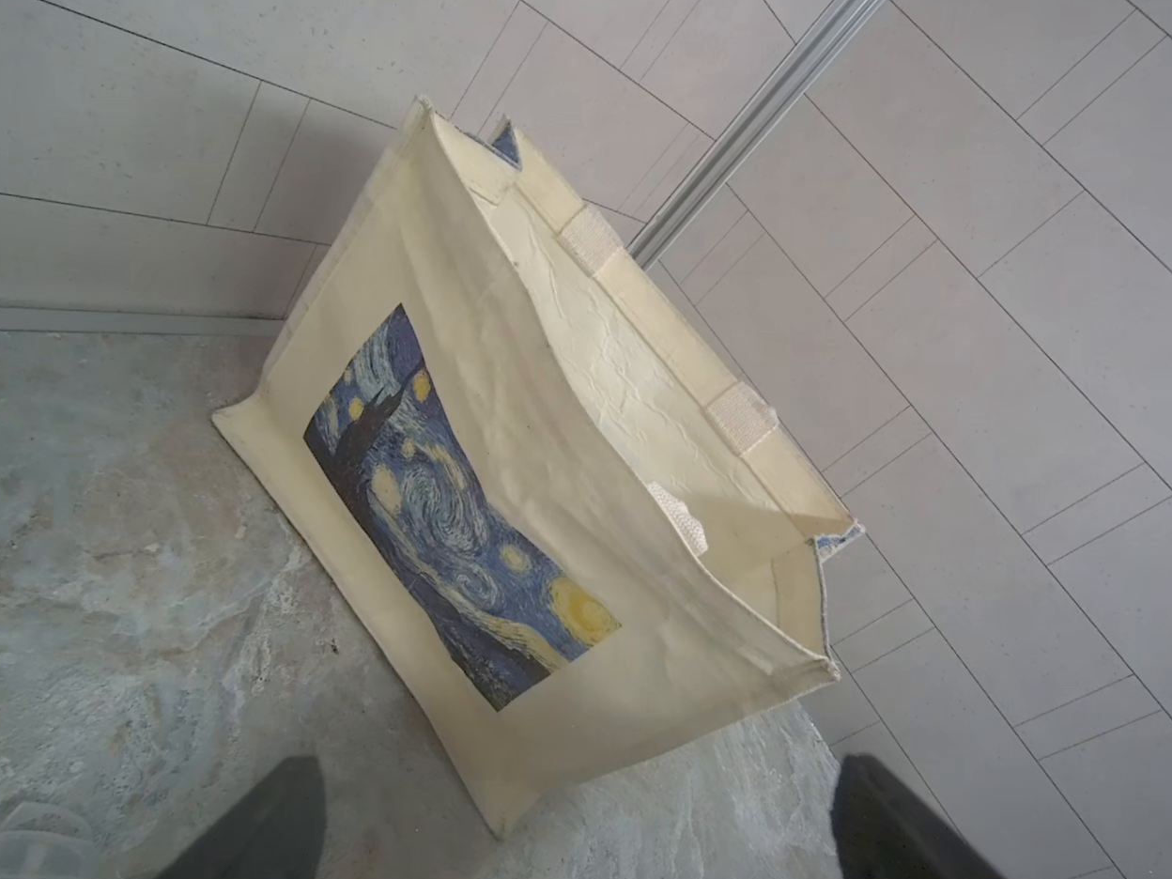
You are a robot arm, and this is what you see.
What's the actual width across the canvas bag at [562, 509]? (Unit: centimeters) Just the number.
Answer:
30.0
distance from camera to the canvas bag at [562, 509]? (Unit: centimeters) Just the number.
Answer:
31.6
